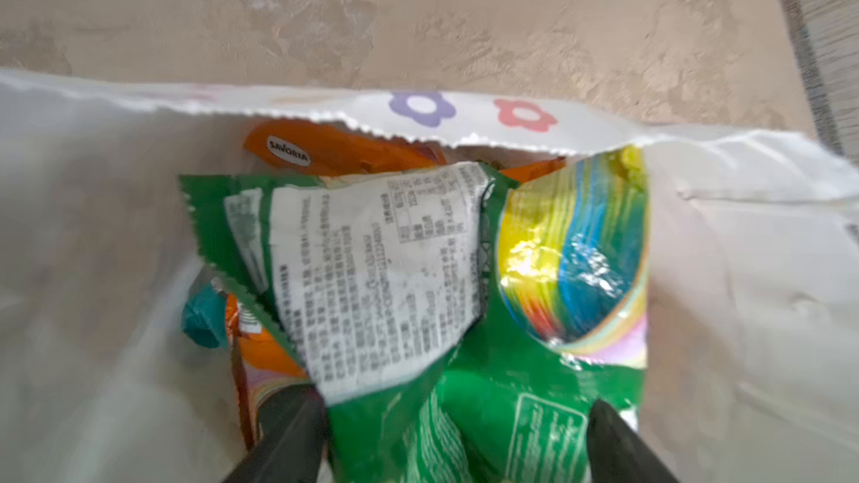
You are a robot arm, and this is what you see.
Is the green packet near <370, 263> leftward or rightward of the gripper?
left
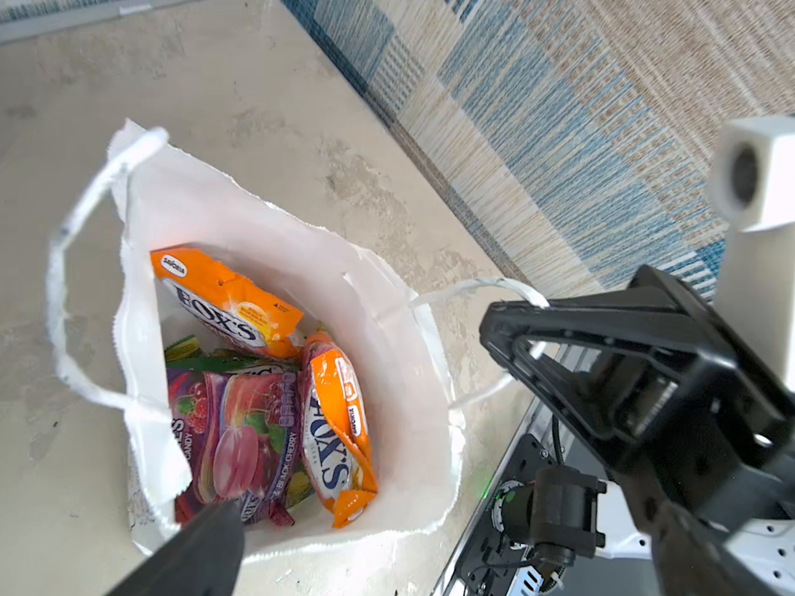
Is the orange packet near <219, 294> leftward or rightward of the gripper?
left
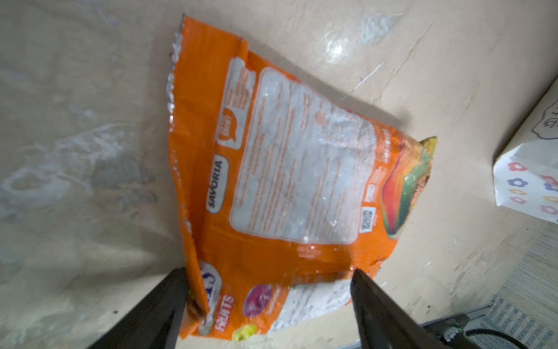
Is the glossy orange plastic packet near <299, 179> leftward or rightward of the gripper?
right
